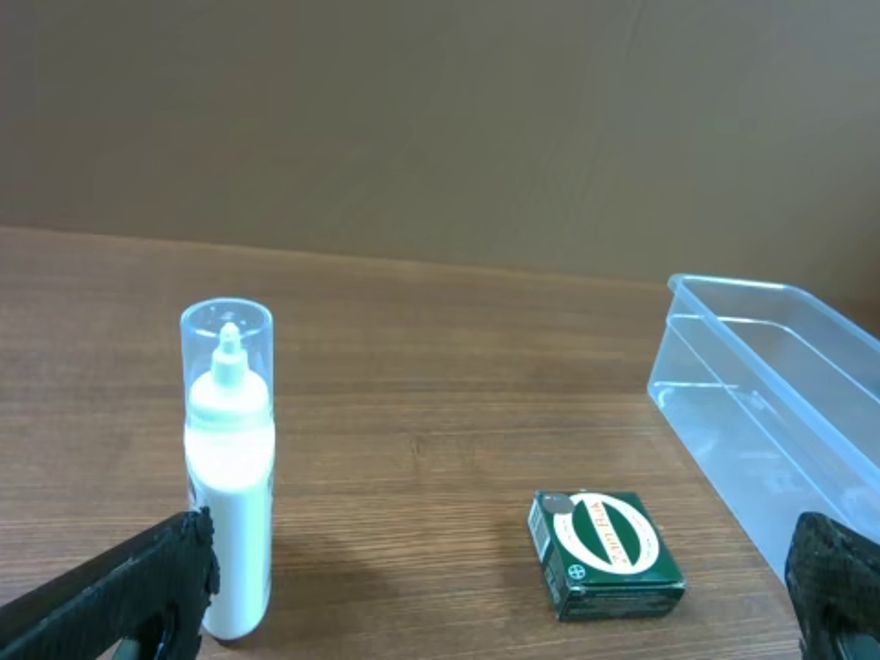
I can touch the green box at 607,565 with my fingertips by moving 50 mm right, 157 mm down and 138 mm forward.
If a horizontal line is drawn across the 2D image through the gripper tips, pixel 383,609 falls below it.
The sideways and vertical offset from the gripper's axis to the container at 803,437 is 164 mm right and 123 mm down.
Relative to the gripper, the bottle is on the left.
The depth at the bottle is 200 mm.
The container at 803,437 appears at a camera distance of 325 mm.
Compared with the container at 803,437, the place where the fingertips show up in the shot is lower.
